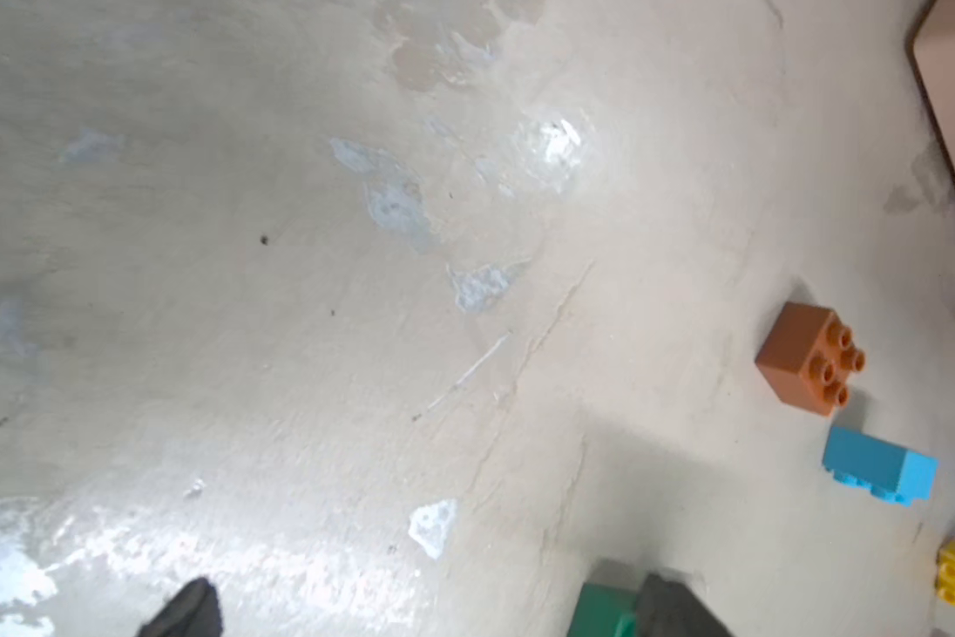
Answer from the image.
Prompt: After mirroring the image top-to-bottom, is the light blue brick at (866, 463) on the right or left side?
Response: Right.

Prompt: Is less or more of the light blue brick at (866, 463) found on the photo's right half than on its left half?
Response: More.

